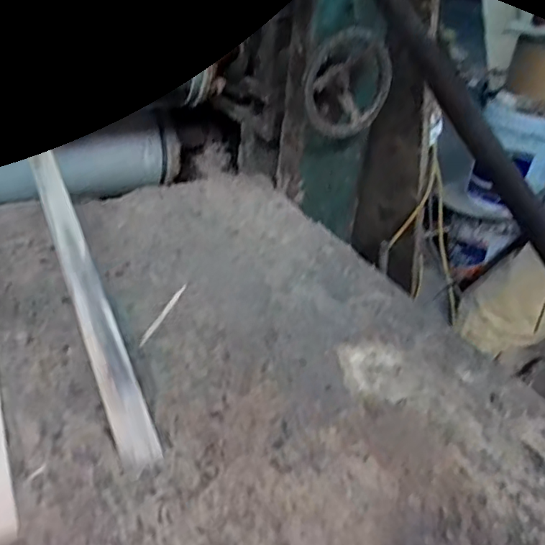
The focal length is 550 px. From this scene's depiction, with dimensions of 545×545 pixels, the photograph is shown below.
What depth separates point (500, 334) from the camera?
1.871 meters

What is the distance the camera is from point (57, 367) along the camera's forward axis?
0.616 m

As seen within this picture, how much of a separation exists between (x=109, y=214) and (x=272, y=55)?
397 millimetres

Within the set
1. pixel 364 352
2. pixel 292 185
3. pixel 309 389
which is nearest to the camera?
pixel 309 389

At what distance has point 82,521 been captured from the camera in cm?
46.6

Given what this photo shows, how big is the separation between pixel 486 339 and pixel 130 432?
1.647 metres

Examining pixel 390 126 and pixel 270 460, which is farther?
pixel 390 126

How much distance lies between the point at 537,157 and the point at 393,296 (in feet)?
3.919

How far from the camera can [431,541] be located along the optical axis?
0.477 m

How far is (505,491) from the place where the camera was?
520mm

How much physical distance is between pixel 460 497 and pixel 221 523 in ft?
0.728

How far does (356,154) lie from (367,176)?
0.536ft

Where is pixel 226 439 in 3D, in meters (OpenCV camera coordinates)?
(-0.046, 0.166, 0.547)

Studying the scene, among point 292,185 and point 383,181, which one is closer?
point 292,185

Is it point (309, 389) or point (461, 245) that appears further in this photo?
point (461, 245)

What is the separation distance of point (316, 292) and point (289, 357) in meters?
0.140

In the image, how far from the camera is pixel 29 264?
0.777 metres

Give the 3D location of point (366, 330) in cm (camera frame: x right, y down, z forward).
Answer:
(12.0, 7.4, 70.5)

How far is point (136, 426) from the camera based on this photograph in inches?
21.38

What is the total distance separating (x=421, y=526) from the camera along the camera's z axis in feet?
1.601

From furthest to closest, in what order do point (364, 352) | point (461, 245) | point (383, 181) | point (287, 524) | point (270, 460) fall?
point (461, 245) > point (383, 181) > point (364, 352) > point (270, 460) > point (287, 524)

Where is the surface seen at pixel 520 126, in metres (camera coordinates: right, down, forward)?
(0.767, -0.452, 1.700)

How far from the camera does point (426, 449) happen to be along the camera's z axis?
0.554 meters
